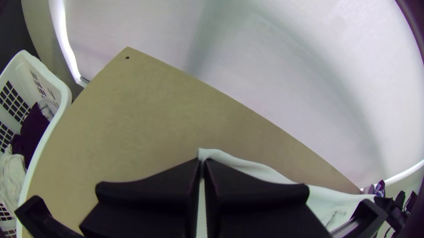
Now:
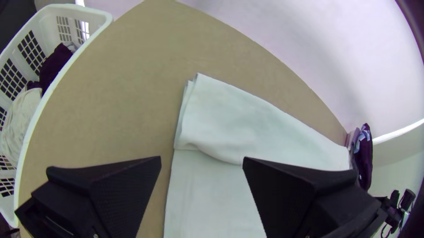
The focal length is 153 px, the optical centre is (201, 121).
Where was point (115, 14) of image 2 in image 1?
[96, 60]
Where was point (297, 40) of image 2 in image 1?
[326, 108]
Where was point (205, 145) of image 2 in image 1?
out of view
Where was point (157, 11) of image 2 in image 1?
[123, 88]
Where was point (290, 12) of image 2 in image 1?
[326, 73]
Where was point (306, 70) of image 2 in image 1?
[329, 138]
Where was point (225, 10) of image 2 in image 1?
[230, 68]
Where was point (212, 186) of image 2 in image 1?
out of view
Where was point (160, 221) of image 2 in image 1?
out of view
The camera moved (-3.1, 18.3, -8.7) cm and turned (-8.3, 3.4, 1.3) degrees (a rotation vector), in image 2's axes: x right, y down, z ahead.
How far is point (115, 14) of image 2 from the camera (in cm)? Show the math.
Match in image 1: (96, 60)
Lens distortion: too large to triangulate
Depth ≈ 42.6 cm
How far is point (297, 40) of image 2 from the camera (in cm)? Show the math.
Match in image 1: (326, 108)
Lens distortion: too large to triangulate
Depth ≈ 36.2 cm
